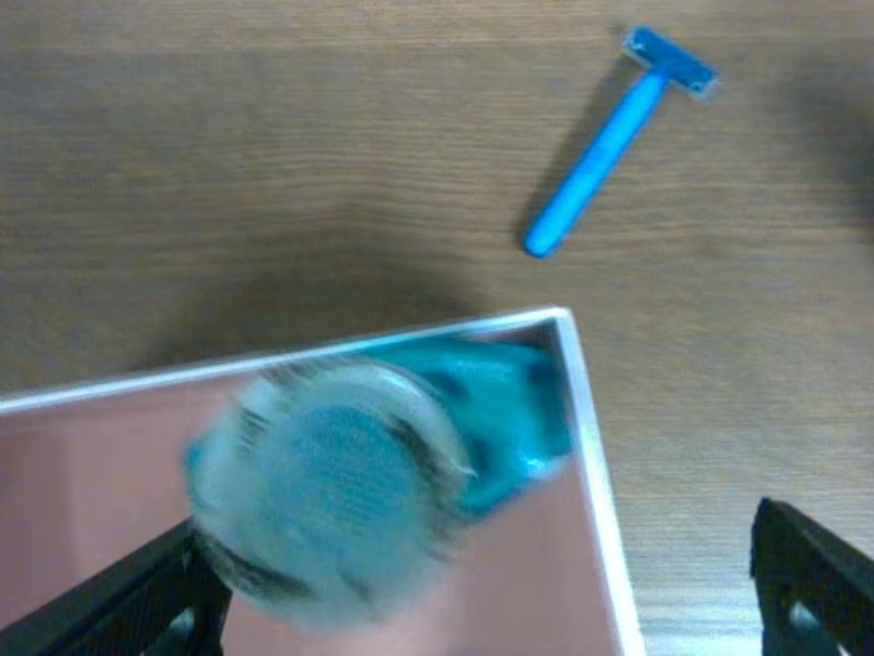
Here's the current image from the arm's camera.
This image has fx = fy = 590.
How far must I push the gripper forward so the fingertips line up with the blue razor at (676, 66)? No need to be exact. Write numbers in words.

Eight inches.

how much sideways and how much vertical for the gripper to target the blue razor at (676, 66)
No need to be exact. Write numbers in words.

Three inches to the right, then three inches up.

